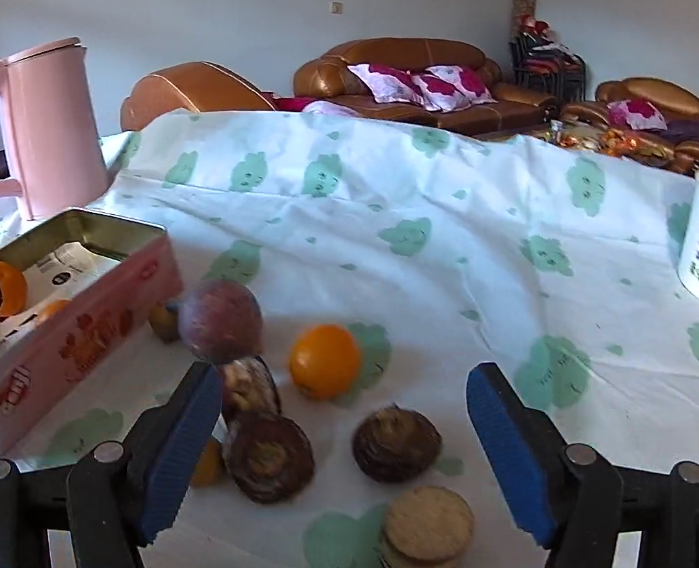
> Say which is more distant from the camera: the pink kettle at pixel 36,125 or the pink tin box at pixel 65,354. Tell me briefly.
The pink kettle, I'd say.
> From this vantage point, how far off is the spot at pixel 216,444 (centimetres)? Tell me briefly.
I'd say 16.6 cm.
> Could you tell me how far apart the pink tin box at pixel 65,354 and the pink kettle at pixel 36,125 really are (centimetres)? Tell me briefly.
My estimate is 34.2 cm.
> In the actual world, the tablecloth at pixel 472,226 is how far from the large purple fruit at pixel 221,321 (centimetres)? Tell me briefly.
24.2 cm
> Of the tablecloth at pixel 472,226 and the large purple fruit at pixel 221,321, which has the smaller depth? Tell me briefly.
I'd say the large purple fruit.
